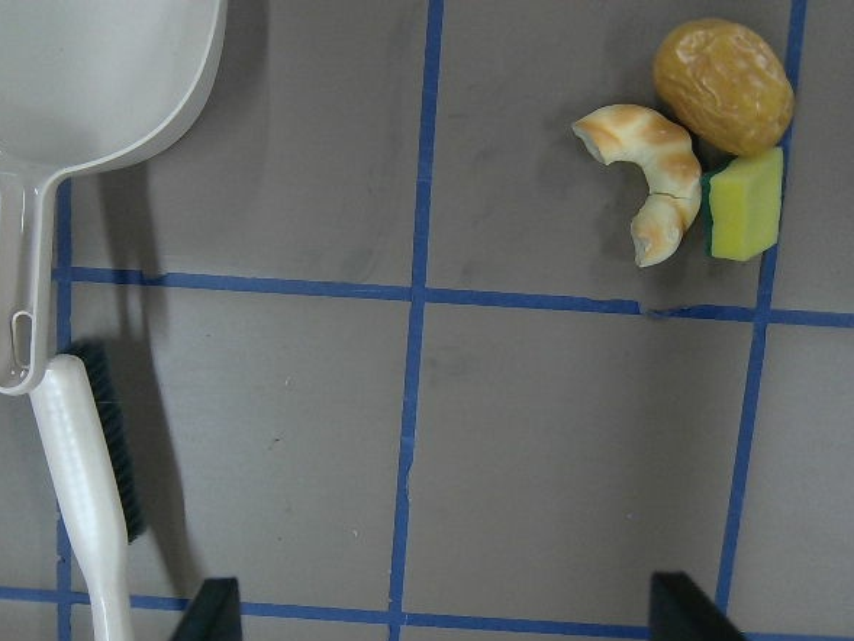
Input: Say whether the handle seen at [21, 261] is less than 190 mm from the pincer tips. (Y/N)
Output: N
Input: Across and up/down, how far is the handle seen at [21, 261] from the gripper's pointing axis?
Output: left: 229 mm / up: 85 mm
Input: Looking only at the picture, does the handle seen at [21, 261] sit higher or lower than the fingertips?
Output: higher
